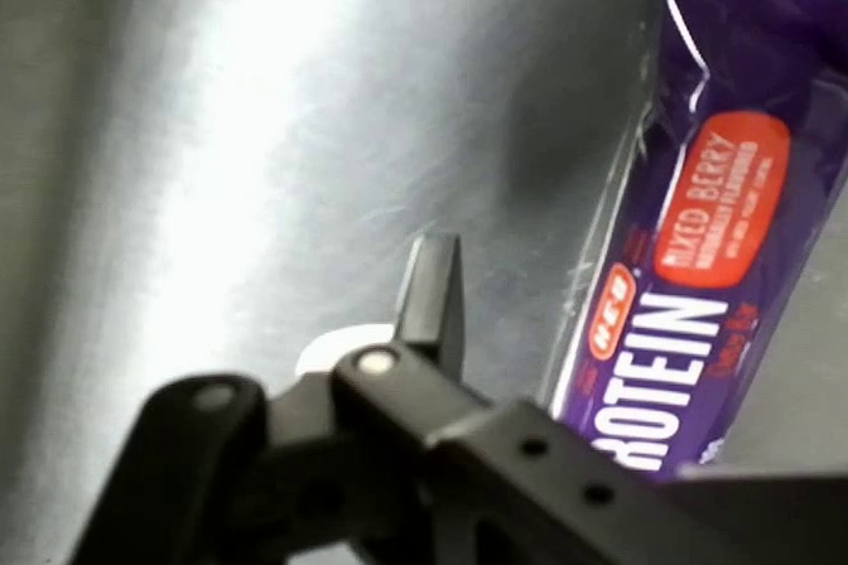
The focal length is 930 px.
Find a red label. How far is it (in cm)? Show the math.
Pixel: (732, 175)
Endpoints: (676, 183), (771, 217)
Apparent size = sqrt((771 - 676)^2 + (217 - 183)^2) = 101 px
Real size: about 1.8 cm
Distance = focal length * real size / apparent size = 930 * 1.8 / 101 = 16.6 cm
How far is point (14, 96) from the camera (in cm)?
14.8
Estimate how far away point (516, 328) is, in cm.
19.5
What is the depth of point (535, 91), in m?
0.166
